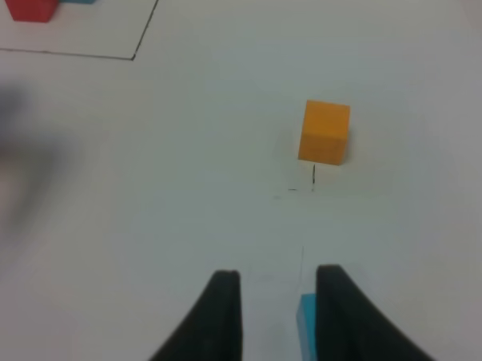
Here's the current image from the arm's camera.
- Please report the left/right offset of the blue cube at x=308, y=329 from the gripper. Give it in inches.
= right: 1.3
- Along the gripper's axis, how far is the blue cube at x=308, y=329 ahead of the jaws? Give it in inches. Just the number.
= 6.4
- Should the gripper go up or down in the onboard camera view so it's aimed squarely at the blue cube at x=308, y=329?
= down
